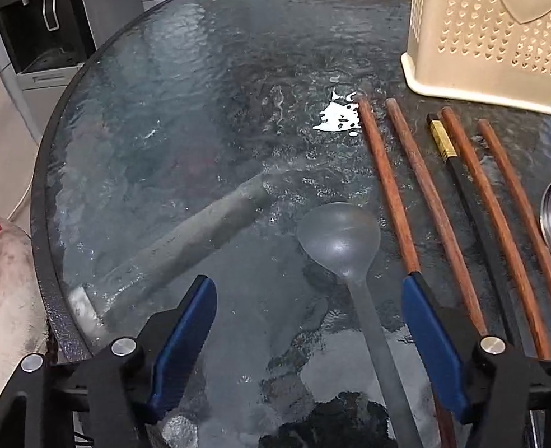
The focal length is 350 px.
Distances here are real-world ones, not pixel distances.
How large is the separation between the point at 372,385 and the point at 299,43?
0.888 ft

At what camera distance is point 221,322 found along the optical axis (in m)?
0.14

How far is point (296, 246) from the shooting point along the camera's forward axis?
15.6 cm

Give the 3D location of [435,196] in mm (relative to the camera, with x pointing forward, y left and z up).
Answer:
(158, -80, 13)

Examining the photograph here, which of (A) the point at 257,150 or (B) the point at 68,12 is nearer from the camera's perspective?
(A) the point at 257,150

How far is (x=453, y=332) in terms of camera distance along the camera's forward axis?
7.6 centimetres

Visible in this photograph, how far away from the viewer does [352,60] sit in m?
0.25

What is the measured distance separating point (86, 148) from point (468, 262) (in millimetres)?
246

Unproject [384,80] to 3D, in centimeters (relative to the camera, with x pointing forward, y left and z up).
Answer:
(23.0, -8.0, 10.6)

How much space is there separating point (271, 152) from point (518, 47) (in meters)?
0.18

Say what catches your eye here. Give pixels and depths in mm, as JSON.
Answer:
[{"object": "worktop", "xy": [210, 126], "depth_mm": 213}]

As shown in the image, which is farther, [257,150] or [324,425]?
[257,150]

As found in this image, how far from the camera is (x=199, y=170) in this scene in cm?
19.0

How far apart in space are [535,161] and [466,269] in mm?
109

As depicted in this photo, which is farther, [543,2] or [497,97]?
[497,97]

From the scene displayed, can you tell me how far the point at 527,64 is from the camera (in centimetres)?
17.1

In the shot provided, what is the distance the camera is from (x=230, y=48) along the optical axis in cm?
27.7

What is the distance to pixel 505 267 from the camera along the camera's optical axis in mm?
135
